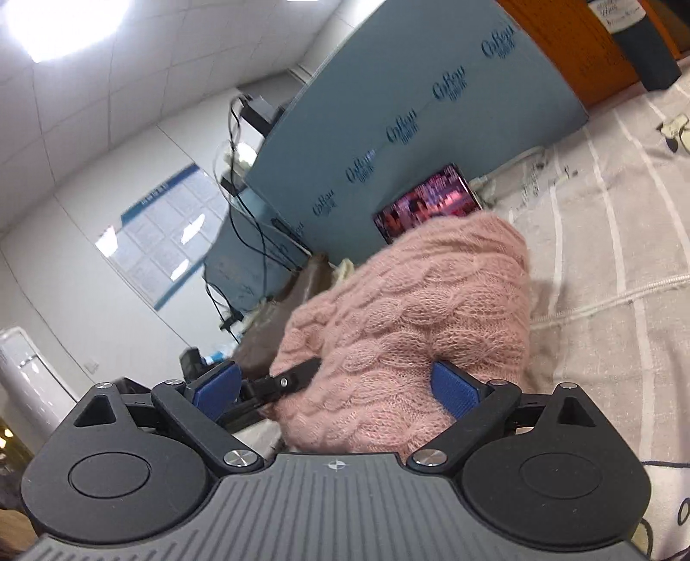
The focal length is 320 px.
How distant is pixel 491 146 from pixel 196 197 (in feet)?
9.24

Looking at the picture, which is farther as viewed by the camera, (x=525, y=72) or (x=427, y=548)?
(x=525, y=72)

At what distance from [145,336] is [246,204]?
2.11 m

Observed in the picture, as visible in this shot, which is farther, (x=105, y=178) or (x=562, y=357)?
(x=105, y=178)

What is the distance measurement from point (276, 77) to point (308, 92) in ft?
13.51

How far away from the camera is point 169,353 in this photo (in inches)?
87.83

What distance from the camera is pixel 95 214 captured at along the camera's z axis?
210.5cm

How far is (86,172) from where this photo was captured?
2086 mm

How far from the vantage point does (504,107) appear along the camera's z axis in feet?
0.98

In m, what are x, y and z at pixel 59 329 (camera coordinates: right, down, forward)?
(-2.091, 0.317, 1.759)

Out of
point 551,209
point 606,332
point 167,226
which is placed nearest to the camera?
point 606,332

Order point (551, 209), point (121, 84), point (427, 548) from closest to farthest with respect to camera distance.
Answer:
point (427, 548)
point (551, 209)
point (121, 84)

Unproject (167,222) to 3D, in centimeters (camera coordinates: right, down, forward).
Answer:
(-144.1, -55.4, 247.2)

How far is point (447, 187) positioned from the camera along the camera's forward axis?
351 millimetres

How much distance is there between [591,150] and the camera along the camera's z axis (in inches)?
9.15

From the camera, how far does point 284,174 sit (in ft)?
1.54

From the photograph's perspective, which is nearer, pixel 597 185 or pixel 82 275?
pixel 597 185

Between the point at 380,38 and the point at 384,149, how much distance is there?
0.497ft

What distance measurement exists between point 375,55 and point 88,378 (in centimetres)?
258.7

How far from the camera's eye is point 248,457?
61 mm

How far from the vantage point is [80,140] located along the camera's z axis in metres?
1.75

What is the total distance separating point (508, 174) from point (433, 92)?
0.446 feet

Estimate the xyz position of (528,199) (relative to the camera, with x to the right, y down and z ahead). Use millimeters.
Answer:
(202, -92, 285)
